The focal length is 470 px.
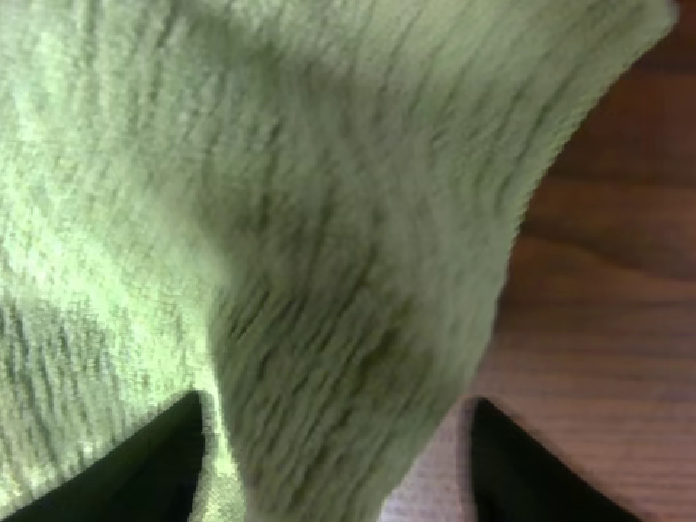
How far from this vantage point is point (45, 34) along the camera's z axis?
0.116 m

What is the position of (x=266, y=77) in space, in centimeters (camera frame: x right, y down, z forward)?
(-2.0, -4.4, 11.3)

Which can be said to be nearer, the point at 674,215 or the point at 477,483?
the point at 477,483

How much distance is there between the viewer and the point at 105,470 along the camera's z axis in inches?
2.43

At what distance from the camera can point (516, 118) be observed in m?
0.110

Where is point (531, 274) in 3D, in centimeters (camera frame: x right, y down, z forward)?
(4.5, 0.3, 11.6)

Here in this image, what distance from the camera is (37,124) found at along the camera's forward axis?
12.1 cm

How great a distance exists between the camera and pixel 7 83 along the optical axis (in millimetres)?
120

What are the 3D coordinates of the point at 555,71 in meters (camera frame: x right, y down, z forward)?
(0.047, -0.043, 0.107)

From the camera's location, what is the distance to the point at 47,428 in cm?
13.3

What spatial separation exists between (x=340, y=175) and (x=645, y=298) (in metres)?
0.079

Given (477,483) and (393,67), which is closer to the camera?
(477,483)

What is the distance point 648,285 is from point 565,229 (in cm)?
2.4

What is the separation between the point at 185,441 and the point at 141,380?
0.194ft

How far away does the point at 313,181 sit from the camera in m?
0.117

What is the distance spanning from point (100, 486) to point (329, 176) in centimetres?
8.0

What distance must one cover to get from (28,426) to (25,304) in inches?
1.42

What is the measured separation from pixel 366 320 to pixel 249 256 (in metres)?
0.034

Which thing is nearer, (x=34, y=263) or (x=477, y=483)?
(x=477, y=483)

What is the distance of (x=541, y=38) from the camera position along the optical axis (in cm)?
10.5

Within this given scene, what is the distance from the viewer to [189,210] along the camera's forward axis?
12.1 cm
